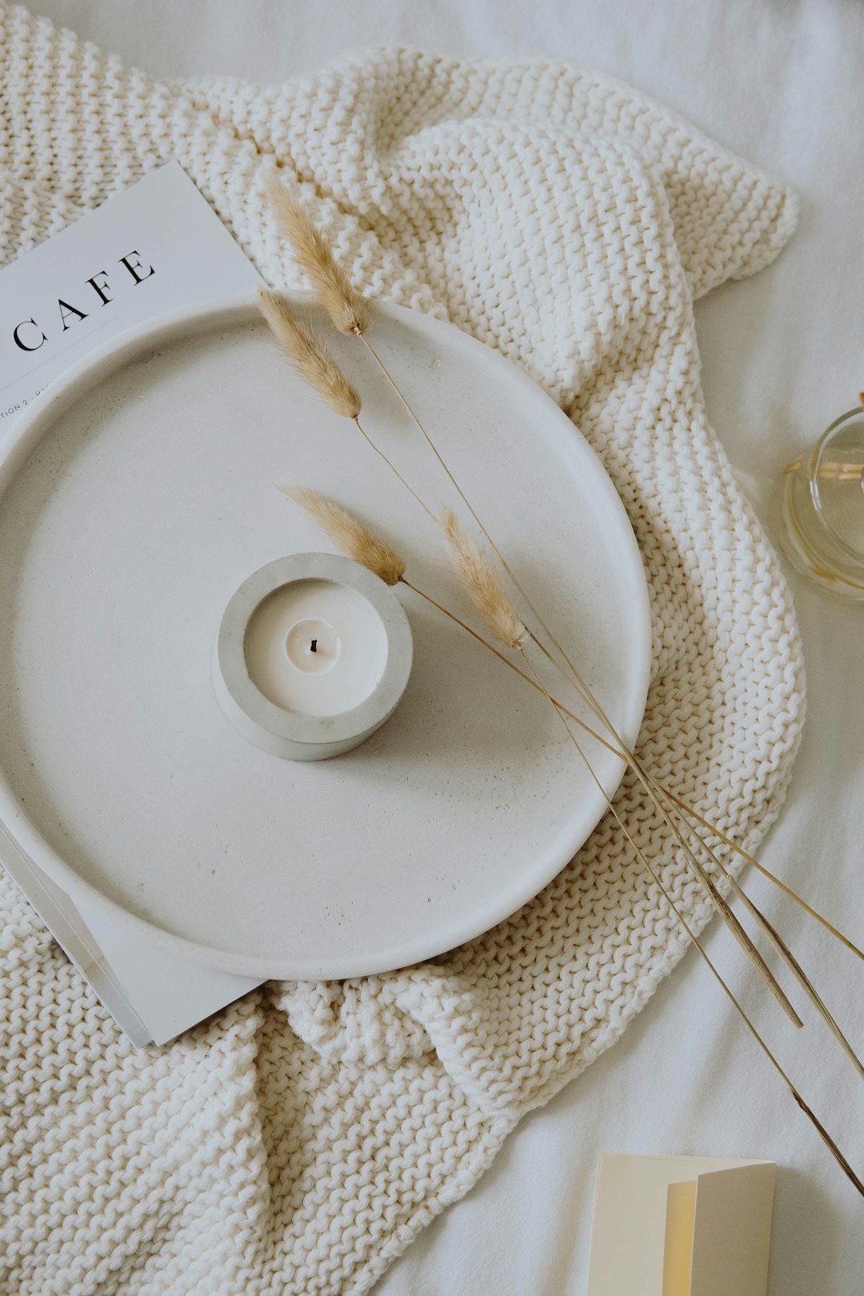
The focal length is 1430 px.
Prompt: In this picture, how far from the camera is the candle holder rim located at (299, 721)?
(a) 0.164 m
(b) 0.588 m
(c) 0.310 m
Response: b

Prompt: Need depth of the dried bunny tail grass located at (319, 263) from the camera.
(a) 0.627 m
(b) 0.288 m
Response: a

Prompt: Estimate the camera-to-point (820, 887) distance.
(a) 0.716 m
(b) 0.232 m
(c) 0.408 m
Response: a

